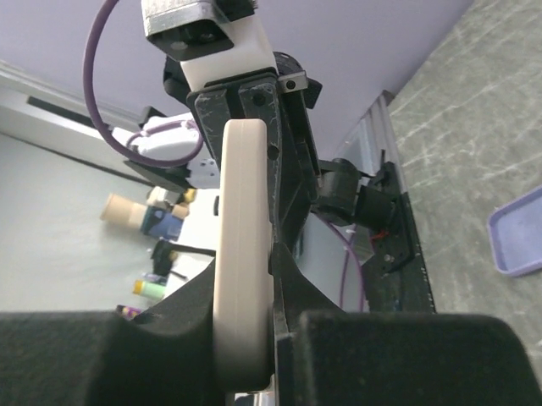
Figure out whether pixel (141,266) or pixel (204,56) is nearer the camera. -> pixel (204,56)
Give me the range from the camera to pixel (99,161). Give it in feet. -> 10.7
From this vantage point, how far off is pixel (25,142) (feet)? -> 10.4
